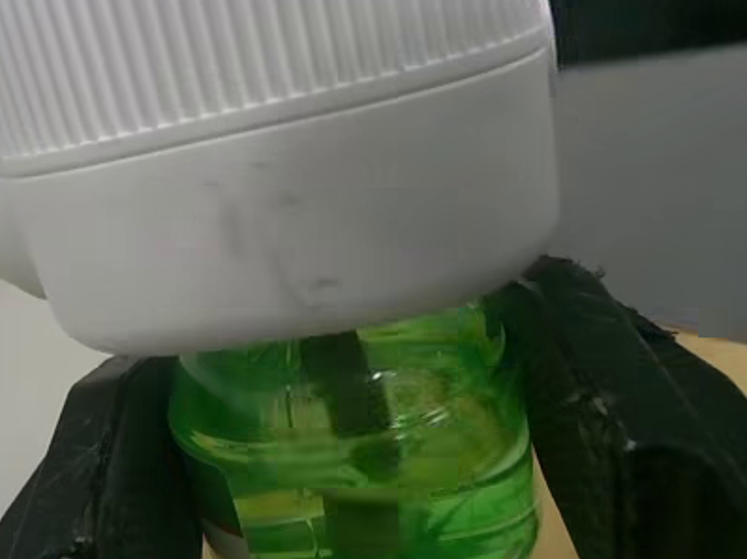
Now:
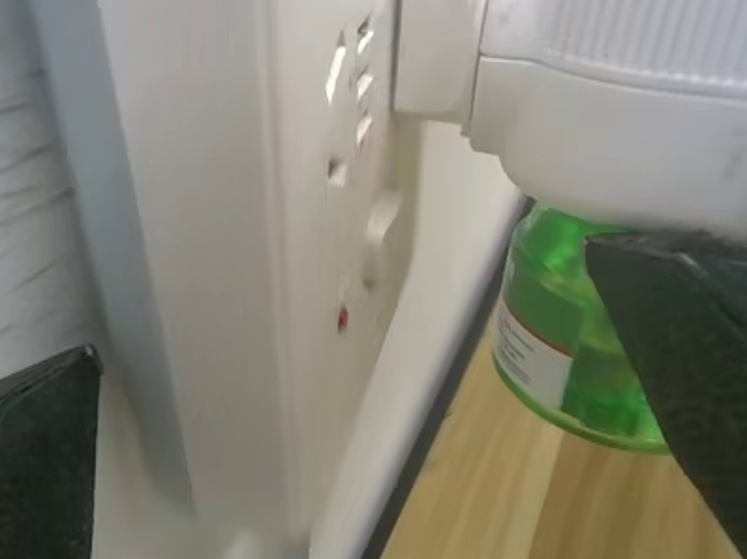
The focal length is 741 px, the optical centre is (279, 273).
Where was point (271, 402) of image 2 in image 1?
out of view
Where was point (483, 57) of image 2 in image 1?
moved
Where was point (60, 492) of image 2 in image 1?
on the gripper
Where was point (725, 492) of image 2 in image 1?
on the gripper
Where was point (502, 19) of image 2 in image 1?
moved
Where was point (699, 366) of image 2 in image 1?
on the gripper
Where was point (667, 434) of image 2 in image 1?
on the gripper
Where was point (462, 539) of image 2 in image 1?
out of view
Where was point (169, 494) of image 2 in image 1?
out of view
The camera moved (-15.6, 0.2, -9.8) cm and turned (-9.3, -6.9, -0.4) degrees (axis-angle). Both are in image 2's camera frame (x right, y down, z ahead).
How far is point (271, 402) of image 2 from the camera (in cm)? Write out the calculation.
In image 1: out of view, so can't triangulate
Estimated depth ≈ 10.2 cm
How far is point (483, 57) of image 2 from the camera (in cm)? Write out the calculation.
In image 1: it moved, so can't triangulate
Estimated depth ≈ 10.0 cm
